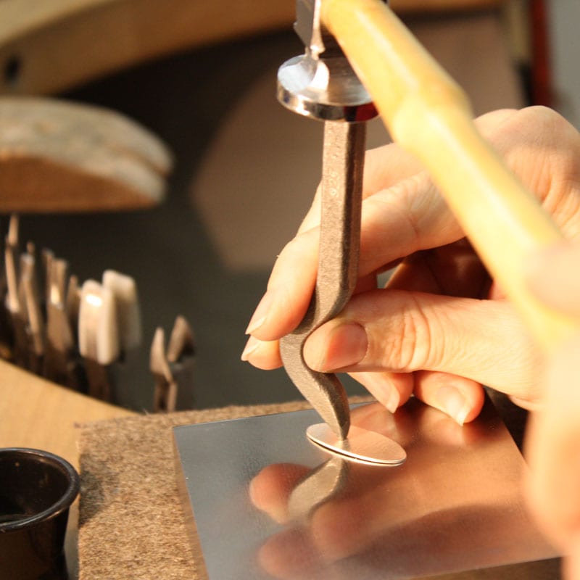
In this image, the depth of the round metal blank located at 358,445 is roughly 34 cm.
